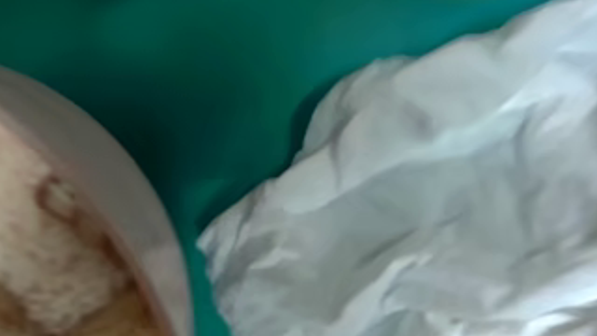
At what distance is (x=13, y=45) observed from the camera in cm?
12.8

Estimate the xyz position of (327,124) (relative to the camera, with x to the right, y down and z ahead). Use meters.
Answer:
(0.005, -0.008, 0.121)

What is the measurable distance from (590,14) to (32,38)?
112mm

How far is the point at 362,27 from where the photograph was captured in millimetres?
134

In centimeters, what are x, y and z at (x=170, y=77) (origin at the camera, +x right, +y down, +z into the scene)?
(-2.8, -2.0, 13.2)

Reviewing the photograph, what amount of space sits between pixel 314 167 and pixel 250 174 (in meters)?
0.018

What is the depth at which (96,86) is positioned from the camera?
0.131m

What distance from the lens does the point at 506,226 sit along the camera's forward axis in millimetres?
126

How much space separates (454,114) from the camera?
119mm

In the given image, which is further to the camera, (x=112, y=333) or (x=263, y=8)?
(x=263, y=8)

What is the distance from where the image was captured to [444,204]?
0.425 feet

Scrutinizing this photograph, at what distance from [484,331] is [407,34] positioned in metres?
0.062

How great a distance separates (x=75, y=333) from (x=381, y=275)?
0.201 feet

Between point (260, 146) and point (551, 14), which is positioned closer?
point (551, 14)

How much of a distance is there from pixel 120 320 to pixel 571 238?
0.085 meters

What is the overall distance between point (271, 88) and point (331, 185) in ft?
0.084

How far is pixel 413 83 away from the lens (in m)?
0.113

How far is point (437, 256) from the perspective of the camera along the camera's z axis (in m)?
0.123

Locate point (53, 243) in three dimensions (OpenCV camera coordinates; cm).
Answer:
(-4.6, 1.4, 10.8)

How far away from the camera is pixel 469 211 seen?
0.129 metres

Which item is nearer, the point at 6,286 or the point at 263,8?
the point at 6,286
